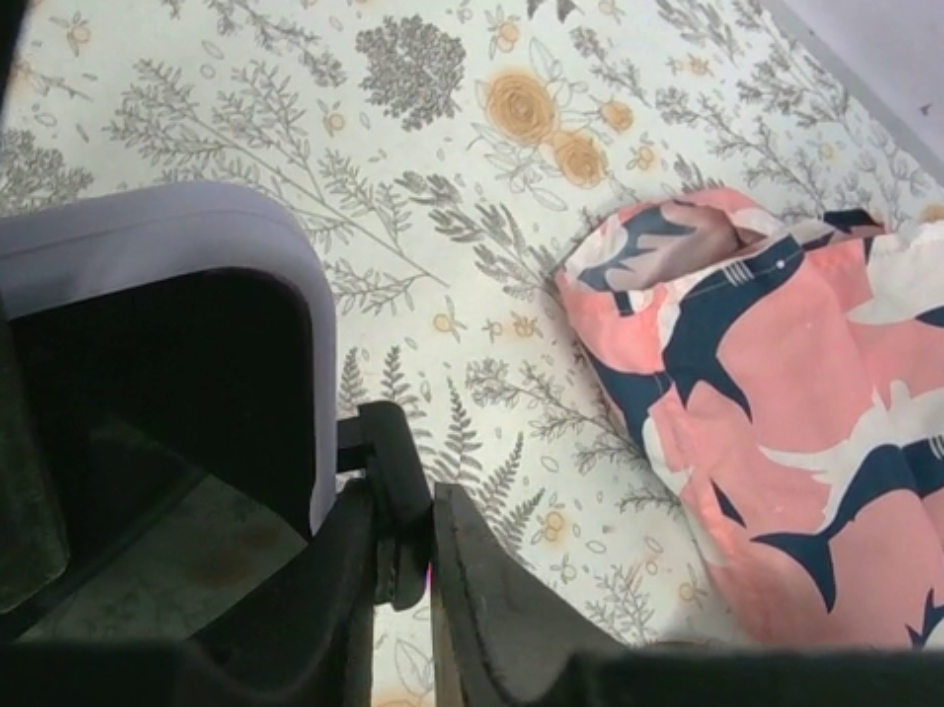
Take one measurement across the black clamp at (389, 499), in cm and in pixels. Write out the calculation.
Actual span ~ 3.4 cm
Endpoints: (364, 406), (417, 600)
Span in pixels = sqrt((417 - 364)**2 + (600 - 406)**2) = 201 px
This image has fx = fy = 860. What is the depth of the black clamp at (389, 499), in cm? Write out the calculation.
Depth = focal length * actual span / span in pixels = 860 * 3.4 / 201 = 14.5 cm
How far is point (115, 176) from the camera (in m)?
0.36
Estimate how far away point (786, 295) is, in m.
0.40
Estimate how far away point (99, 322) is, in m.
0.09
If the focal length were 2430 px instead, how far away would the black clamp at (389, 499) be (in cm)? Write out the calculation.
Depth = focal length * actual span / span in pixels = 2430 * 3.4 / 201 = 41.1 cm
